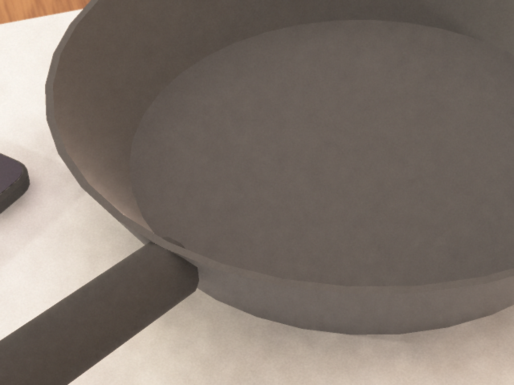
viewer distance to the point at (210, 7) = 52.8 cm
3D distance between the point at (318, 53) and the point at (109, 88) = 9.9 cm
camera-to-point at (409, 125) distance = 48.7 cm
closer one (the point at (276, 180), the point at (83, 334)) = the point at (83, 334)
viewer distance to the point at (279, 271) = 42.6 cm
